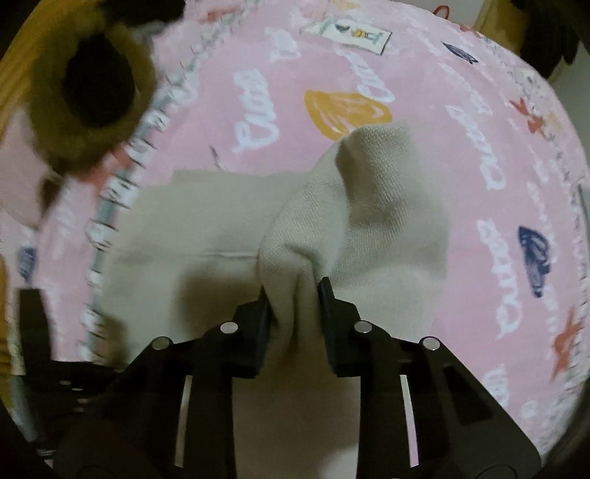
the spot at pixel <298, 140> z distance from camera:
25 cm
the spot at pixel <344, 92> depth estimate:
28 cm
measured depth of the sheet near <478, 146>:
26 cm
